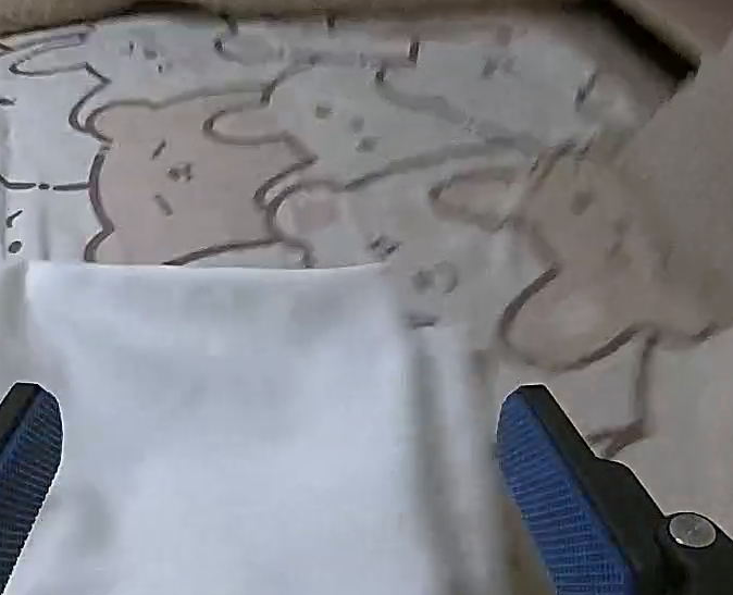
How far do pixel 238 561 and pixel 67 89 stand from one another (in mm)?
797

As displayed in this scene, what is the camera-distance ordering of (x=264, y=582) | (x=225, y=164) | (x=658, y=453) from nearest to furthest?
(x=264, y=582)
(x=658, y=453)
(x=225, y=164)

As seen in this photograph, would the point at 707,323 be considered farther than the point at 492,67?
No

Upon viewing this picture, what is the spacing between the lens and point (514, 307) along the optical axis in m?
0.669

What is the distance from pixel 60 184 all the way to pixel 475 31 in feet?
2.251

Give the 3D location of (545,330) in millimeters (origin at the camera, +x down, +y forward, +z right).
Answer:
(35, 653, 178)

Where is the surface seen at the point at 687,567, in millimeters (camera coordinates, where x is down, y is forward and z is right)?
(34, 72, 40)

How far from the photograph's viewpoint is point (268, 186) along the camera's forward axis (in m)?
0.747

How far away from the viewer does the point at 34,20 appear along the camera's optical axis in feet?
2.740

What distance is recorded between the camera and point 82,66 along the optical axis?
2.928 feet

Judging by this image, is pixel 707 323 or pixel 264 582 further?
pixel 707 323

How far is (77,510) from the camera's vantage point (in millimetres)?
281

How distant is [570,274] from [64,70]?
0.759m

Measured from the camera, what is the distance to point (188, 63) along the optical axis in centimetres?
91.7

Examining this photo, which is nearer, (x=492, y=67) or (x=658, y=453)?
(x=658, y=453)

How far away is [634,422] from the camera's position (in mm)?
579

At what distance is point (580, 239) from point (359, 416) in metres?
0.497

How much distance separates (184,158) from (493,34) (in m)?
0.558

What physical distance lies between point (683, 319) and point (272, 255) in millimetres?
443

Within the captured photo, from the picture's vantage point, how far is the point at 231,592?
0.266 metres

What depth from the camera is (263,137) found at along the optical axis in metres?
0.811

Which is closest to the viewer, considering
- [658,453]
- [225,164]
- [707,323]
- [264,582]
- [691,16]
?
[264,582]

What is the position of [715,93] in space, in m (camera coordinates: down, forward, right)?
(-0.220, 0.677, 0.411)
